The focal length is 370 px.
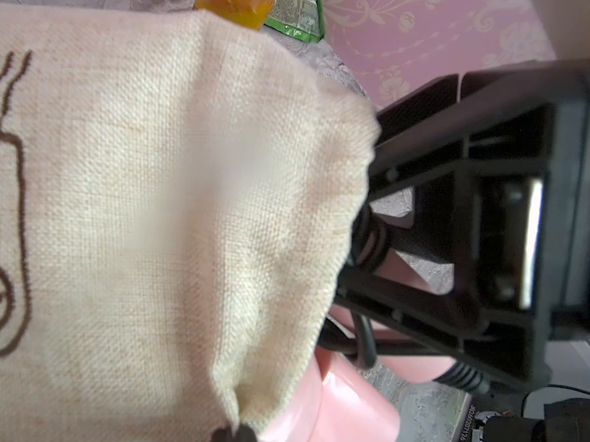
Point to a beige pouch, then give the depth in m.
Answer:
(67, 233), 0.082 m

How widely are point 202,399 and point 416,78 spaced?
1.968 feet

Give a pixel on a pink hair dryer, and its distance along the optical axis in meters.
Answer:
(331,427), 0.118 meters

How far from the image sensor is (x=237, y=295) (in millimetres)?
88

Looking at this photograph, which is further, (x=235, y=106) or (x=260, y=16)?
(x=260, y=16)

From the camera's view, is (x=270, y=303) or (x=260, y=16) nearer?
(x=270, y=303)

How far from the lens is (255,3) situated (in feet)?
1.060

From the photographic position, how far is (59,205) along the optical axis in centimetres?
8.3

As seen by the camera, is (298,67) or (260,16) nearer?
(298,67)

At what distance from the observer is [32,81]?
8.8cm

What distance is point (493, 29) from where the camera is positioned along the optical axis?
0.522m

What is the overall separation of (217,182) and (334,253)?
3.3 centimetres

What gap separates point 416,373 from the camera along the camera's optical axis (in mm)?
136

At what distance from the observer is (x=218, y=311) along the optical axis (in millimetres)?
86

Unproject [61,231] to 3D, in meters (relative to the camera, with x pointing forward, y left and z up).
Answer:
(0.082, 0.058, -0.002)

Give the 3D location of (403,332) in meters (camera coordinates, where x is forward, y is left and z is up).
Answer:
(0.104, -0.028, -0.028)

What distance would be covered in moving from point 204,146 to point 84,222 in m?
0.035

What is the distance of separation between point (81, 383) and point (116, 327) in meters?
0.014

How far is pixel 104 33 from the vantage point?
0.096 m
